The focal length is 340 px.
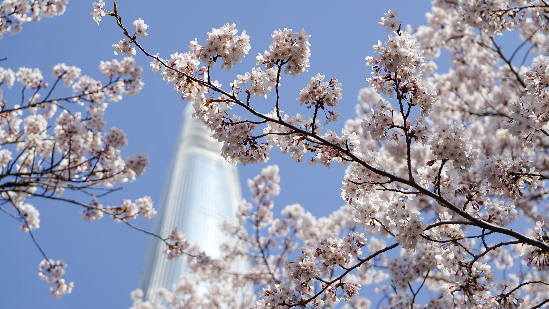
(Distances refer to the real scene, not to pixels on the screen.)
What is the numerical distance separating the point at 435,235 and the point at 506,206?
69 cm

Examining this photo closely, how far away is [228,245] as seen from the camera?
32.9 feet

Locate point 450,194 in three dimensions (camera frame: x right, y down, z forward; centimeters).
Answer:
(169, 39, 327)

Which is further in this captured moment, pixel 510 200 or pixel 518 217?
pixel 518 217

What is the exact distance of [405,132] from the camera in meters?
2.79

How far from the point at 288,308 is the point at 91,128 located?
16.0 feet

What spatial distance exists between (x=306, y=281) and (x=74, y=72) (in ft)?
19.3

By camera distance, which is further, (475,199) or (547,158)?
(547,158)

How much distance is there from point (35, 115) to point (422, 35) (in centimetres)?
929

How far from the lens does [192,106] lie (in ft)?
10.6

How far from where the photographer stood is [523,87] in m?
6.03

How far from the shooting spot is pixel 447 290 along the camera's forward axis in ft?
12.4

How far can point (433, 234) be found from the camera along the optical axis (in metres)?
3.45

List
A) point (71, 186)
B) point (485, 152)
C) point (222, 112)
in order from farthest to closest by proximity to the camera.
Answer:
1. point (485, 152)
2. point (71, 186)
3. point (222, 112)

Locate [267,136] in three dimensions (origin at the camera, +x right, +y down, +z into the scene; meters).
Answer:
(-0.07, -0.17, 3.23)

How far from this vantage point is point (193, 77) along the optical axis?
113 inches

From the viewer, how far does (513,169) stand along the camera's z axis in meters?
3.05

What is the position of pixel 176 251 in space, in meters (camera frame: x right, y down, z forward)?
(-1.63, 1.62, 5.66)

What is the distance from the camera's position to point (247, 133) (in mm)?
2984

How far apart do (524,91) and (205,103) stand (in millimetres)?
5683

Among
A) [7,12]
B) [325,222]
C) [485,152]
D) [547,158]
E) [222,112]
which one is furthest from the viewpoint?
[325,222]

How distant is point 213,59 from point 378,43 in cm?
139

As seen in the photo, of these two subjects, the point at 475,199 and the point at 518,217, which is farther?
the point at 518,217
